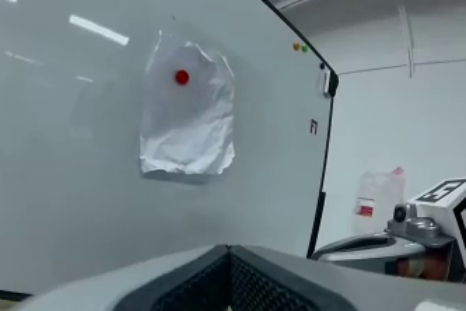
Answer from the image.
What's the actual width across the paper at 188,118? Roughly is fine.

20 centimetres

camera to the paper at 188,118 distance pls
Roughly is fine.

46 centimetres

